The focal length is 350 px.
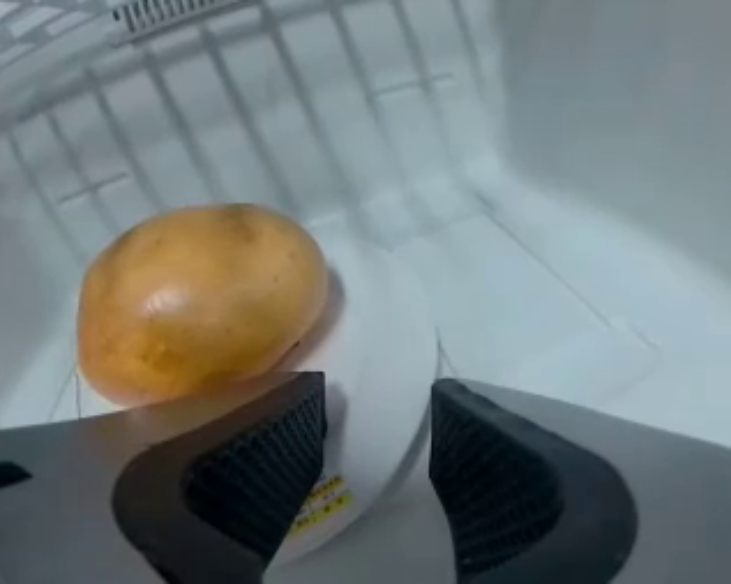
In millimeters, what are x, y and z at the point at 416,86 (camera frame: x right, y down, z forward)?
(31, -122, 184)

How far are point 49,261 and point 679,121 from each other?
36.1 cm

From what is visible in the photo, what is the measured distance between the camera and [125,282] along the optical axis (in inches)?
3.69

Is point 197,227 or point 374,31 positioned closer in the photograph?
point 197,227

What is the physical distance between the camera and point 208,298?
0.322 ft

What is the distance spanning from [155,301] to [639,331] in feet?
0.56

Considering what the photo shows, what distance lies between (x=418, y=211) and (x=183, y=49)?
17.0 centimetres

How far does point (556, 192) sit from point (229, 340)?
0.19 meters

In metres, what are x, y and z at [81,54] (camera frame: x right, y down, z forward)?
(-0.160, -0.121, 0.133)

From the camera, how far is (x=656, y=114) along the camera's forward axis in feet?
0.34

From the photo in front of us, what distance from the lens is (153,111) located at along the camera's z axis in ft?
0.54

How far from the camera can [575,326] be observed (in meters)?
0.13

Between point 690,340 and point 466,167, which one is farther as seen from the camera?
point 466,167

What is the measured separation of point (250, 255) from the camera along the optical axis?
106 millimetres

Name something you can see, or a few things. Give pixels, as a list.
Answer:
- flat round white plate (381,335)

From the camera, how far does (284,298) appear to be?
4.38 inches

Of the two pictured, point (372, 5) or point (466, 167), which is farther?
point (466, 167)

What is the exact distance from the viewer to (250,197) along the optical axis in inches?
8.15
